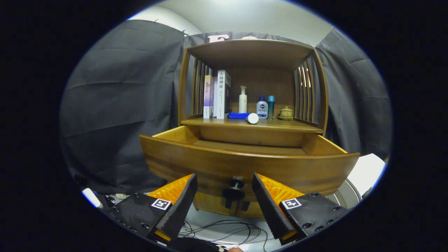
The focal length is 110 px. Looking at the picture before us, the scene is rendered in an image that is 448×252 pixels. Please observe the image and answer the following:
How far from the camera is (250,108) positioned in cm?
68.7

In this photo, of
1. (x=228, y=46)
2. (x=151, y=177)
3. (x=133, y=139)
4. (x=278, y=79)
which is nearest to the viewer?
(x=228, y=46)

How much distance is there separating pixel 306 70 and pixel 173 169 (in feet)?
2.28

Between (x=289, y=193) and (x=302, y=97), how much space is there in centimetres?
58.4

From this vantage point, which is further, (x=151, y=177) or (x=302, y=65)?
(x=151, y=177)

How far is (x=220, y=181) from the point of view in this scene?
19.6 cm

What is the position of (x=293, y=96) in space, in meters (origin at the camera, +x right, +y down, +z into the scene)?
(0.416, -0.242, 0.597)

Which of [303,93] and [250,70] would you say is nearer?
[303,93]

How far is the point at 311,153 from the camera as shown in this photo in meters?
0.33

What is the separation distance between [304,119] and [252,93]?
36.0 centimetres

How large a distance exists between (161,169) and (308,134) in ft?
1.70

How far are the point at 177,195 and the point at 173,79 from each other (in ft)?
3.71

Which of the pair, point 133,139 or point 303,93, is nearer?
point 303,93

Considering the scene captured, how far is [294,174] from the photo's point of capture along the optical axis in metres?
0.16

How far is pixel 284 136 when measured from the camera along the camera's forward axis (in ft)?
1.46

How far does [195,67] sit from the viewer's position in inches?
18.05

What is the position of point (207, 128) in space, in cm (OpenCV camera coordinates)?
(-9.1, -1.1, 52.2)

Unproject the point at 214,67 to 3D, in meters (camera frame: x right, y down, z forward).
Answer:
(-0.077, -0.473, 0.647)

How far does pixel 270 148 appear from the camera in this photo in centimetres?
45.2

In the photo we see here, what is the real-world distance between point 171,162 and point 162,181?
97.2cm

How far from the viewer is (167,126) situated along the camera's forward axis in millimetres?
910

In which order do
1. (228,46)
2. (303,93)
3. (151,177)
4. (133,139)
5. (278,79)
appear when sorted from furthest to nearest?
(151,177) → (133,139) → (278,79) → (303,93) → (228,46)

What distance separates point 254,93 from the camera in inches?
26.11
